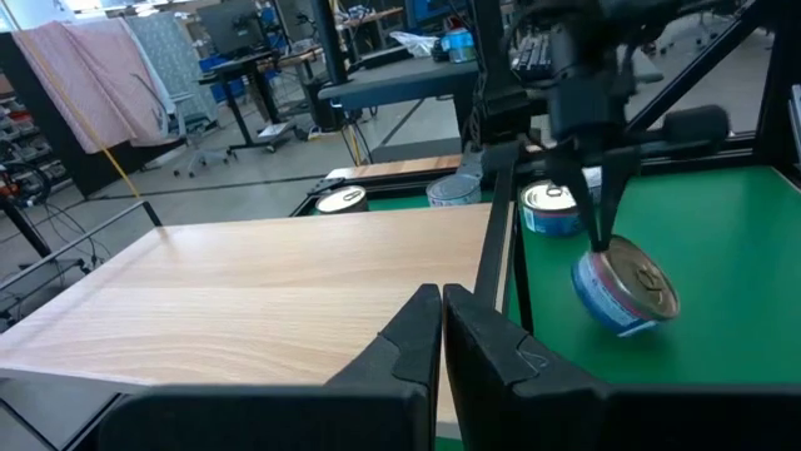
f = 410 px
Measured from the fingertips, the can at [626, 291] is 28.4 centimeters away.
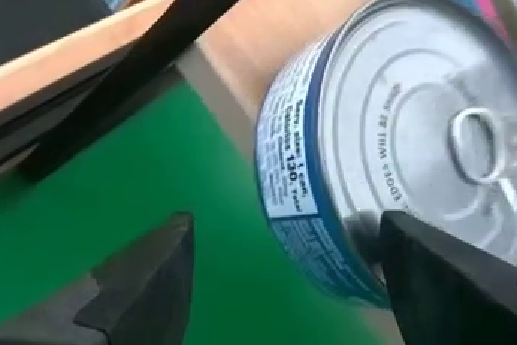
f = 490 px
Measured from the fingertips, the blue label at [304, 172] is 1.4 centimeters away.
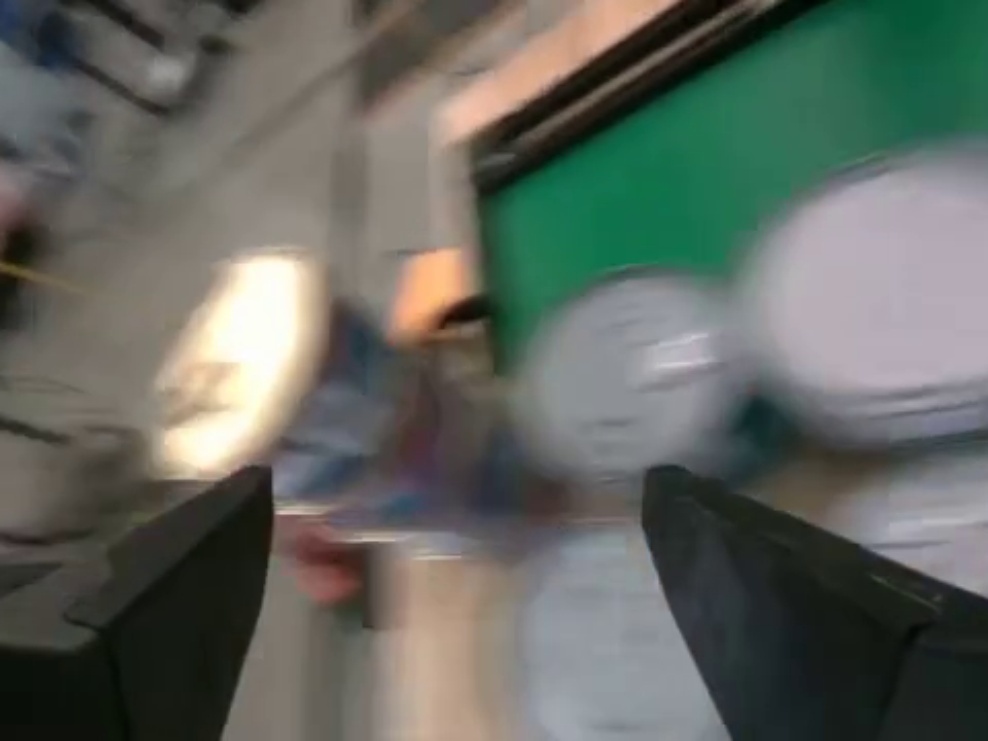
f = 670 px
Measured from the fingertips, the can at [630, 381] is 15.1 centimeters away.
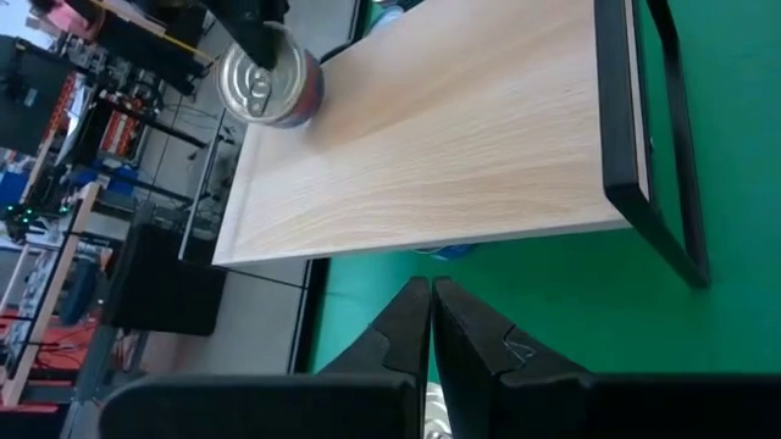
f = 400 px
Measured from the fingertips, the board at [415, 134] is 16.6 centimeters away.
